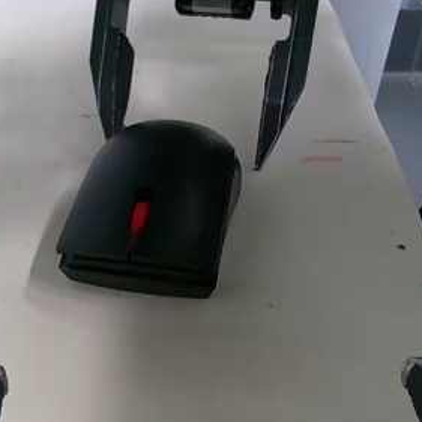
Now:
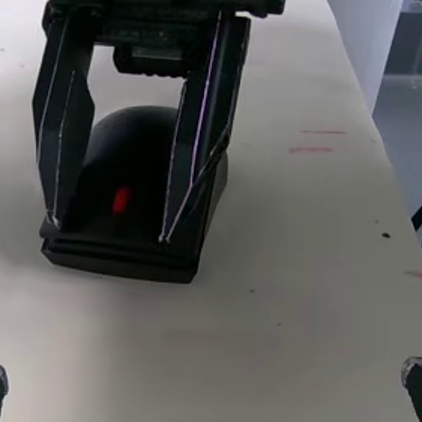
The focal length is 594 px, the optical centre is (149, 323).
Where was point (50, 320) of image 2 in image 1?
[70, 338]
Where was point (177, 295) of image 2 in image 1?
[197, 310]
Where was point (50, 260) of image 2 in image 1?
[68, 277]
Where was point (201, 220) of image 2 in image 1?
[219, 235]
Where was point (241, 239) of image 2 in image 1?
[257, 252]
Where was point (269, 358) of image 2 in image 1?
[290, 374]
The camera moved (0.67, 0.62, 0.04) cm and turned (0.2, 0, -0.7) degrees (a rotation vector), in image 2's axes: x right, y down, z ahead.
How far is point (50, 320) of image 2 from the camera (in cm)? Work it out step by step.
Same point in image 1: (70, 338)
Lens distortion: small
Corrected for the turn = (70, 338) rotated by (-0.2, 0, 0.7) degrees = (70, 339)
Disparity in x = 70 - 50 = 20 px
Pixels from centre = 70 - 149 = -79 px
Depth = (focal length × move right - pixels from centre × move ahead) / disparity = (594 × 0.67 - (-79) × 0.04) / 20 = (397.98 - (-3.16)) / 20 = 401.14 / 20 = 20.1 cm
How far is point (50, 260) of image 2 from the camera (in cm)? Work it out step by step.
Same point in image 1: (68, 277)
Lens distortion: small
Corrected for the turn = (68, 277) rotated by (-0.2, 0, 0.7) degrees = (69, 278)
Disparity in x = 69 - 50 = 19 px
Pixels from centre = 69 - 149 = -80 px
Depth = (focal length × move right - pixels from centre × move ahead) / disparity = (594 × 0.67 - (-80) × 0.04) / 19 = (397.98 - (-3.2)) / 19 = 401.18 / 19 = 21.1 cm
